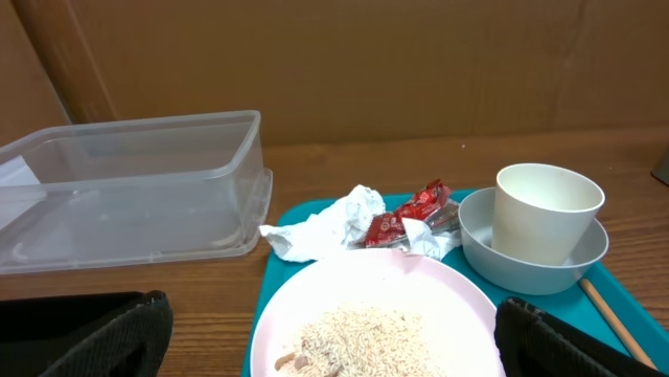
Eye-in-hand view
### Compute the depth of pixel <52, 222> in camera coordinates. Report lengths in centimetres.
about 34.4 centimetres

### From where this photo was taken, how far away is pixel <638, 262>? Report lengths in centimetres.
about 32.0 centimetres

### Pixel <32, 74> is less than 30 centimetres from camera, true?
nope

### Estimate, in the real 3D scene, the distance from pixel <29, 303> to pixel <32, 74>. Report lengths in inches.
about 19.3 inches

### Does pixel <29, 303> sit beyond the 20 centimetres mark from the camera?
yep

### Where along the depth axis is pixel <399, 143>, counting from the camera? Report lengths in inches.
about 23.2 inches

